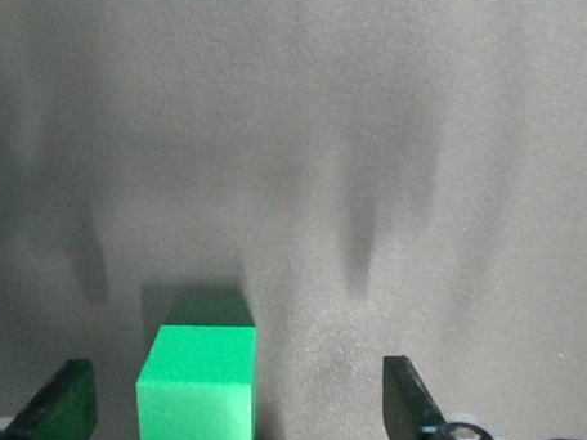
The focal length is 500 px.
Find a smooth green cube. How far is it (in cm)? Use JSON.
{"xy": [196, 416], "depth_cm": 14.8}
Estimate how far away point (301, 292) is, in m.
0.178
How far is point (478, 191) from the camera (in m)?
0.167
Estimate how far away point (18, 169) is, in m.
0.167
